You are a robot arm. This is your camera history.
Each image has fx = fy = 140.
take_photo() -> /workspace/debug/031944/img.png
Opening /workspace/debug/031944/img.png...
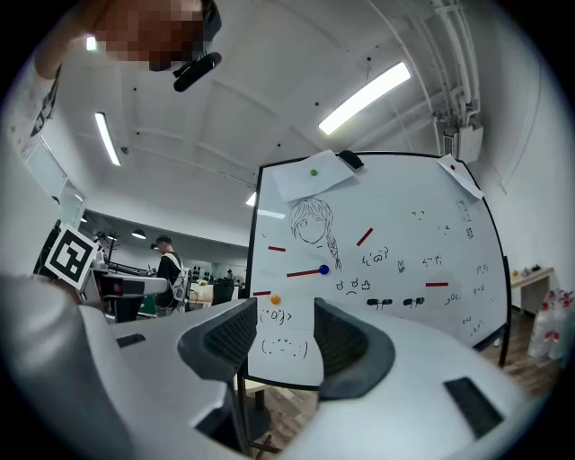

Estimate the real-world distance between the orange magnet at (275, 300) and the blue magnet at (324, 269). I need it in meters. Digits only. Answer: 0.18
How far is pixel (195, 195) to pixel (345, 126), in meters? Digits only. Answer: 3.76
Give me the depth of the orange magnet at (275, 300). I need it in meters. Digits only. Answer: 0.40
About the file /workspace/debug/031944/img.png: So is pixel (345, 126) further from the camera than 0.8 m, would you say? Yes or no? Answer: Yes.
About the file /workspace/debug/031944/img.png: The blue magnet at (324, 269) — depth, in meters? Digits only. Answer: 0.40
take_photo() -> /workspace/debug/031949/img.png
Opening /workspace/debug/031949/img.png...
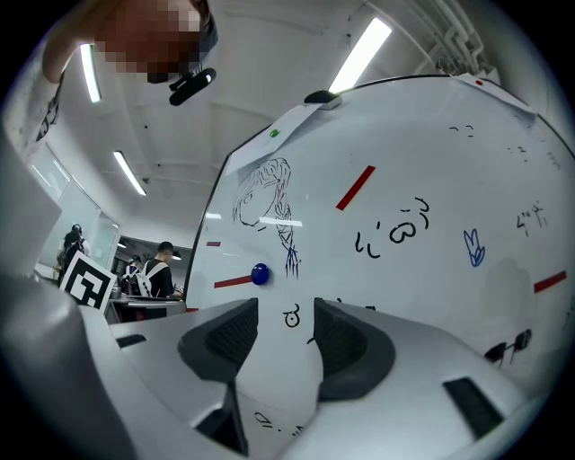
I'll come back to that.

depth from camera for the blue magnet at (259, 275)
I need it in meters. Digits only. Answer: 0.17
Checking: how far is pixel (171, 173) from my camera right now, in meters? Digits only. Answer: 2.39
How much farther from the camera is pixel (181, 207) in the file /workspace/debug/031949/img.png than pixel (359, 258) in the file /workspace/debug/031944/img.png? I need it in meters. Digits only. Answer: 2.64
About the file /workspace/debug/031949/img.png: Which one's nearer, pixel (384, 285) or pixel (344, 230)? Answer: pixel (384, 285)
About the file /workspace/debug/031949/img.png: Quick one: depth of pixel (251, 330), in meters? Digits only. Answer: 0.09
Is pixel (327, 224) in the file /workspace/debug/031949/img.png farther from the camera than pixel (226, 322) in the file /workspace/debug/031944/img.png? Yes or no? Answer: Yes.
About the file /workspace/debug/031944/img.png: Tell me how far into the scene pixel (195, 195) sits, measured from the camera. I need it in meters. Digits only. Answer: 3.12
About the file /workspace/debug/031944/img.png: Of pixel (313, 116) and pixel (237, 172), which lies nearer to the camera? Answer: pixel (313, 116)
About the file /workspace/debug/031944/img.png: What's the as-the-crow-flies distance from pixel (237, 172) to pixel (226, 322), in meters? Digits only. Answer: 3.50
